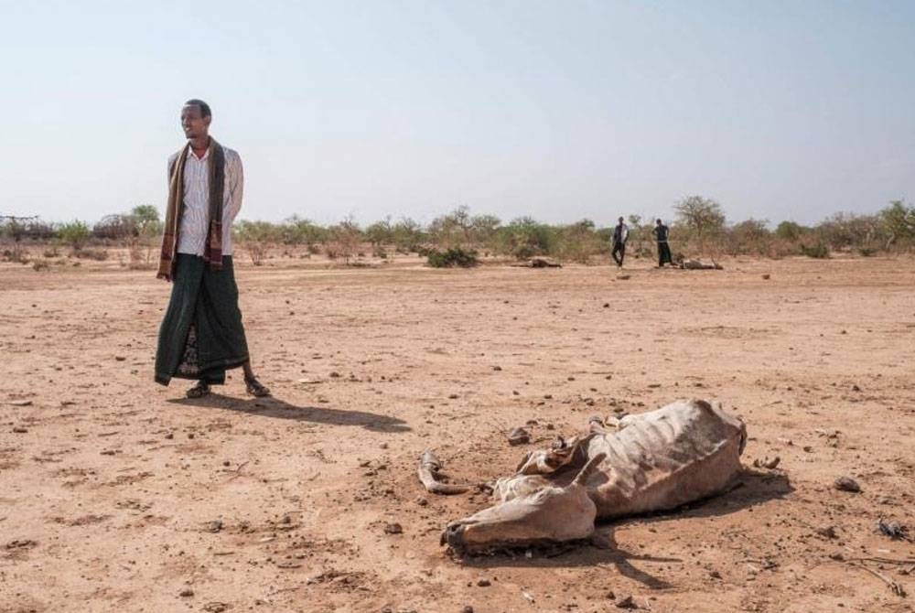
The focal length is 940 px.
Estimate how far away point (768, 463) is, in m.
4.738
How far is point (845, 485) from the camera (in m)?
4.379
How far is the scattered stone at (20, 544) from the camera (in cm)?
377.3
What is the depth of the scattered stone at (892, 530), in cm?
383.2
